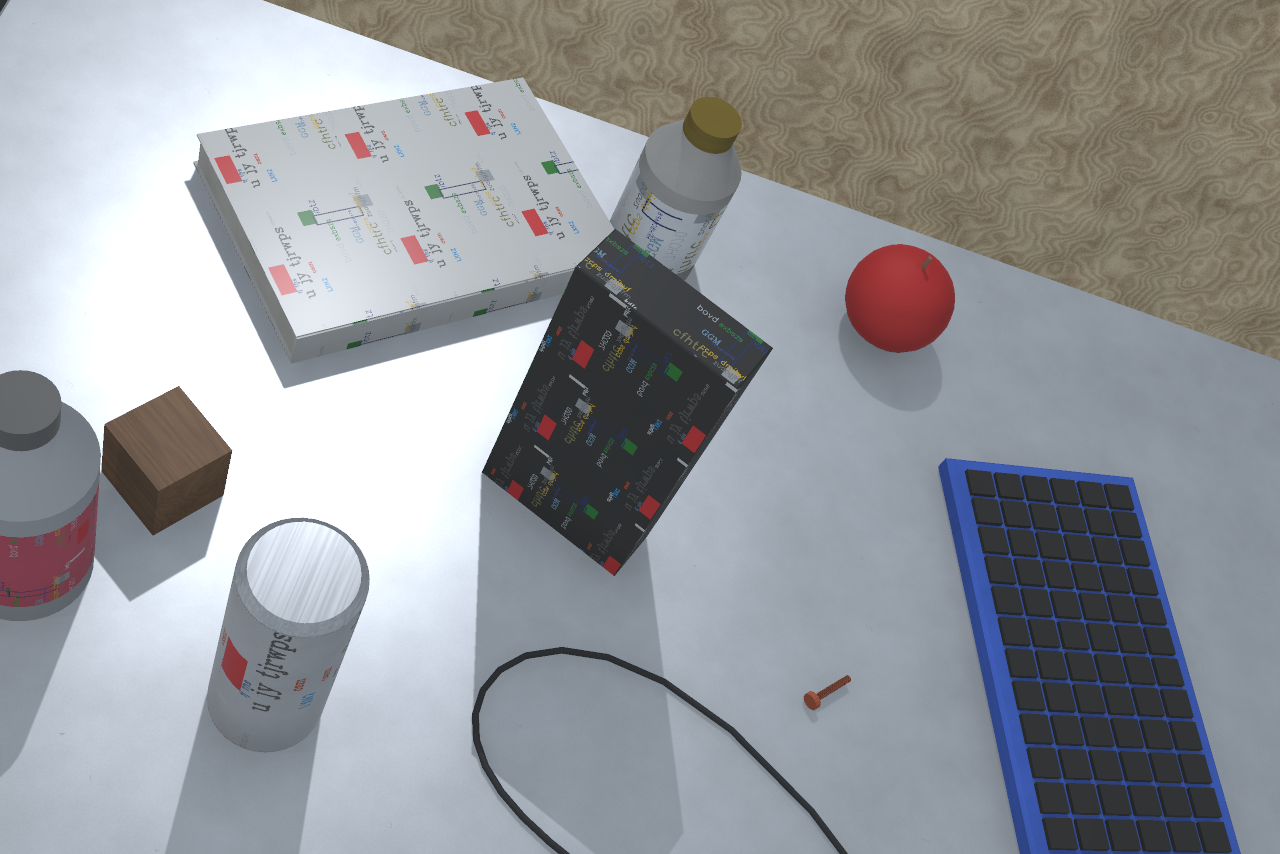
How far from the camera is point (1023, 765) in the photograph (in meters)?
0.819

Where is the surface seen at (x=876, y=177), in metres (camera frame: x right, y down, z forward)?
(0.212, -0.223, 1.392)

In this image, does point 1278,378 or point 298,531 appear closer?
point 298,531

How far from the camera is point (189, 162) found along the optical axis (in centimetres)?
87.5

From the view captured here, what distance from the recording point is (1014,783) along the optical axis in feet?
2.676

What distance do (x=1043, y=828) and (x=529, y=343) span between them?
380 mm

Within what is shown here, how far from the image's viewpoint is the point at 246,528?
30.21 inches

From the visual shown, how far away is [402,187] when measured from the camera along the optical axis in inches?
34.76

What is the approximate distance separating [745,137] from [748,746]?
28.53 inches

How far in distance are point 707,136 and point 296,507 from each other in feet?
0.970

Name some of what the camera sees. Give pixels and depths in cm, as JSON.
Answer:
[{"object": "book", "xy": [401, 213], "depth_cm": 87.3}, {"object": "block", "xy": [165, 459], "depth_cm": 72.5}]

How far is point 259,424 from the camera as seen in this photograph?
0.801m

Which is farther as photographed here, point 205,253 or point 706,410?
point 205,253

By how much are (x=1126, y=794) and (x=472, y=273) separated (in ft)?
1.483

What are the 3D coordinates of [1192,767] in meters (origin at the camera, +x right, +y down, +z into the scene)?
(0.302, 0.186, 0.849)

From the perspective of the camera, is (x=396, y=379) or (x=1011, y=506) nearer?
(x=396, y=379)

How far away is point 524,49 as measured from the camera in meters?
1.335

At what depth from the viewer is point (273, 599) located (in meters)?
0.607
